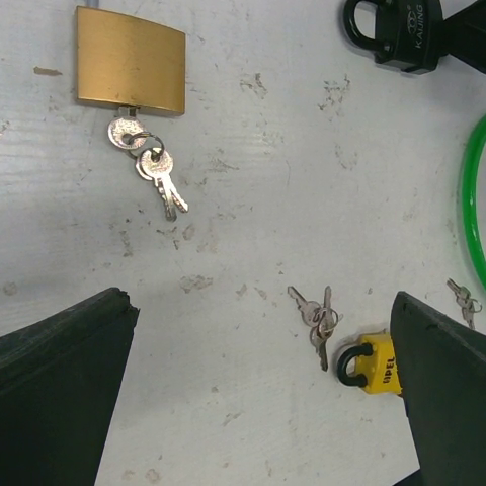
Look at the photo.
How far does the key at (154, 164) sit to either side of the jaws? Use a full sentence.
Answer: The TCP must translate sideways to align with the key at (154, 164), by 6.4cm left.
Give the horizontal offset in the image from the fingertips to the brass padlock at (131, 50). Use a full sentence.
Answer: The left/right displacement of the brass padlock at (131, 50) relative to the tool tip is 7.0cm left.
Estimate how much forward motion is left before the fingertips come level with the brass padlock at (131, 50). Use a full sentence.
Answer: The forward offset of the brass padlock at (131, 50) from the gripper's fingertips along the approach axis is 14.0cm.
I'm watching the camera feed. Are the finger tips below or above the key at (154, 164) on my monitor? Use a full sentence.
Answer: In the image, the finger tips are below the key at (154, 164).
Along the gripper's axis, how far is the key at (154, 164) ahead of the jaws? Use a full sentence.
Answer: Along the tool axis, the key at (154, 164) sits beyond the tool tip by 11.4cm.
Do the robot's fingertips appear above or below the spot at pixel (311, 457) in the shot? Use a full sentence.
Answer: In the shot, the robot's fingertips are above the spot at pixel (311, 457).
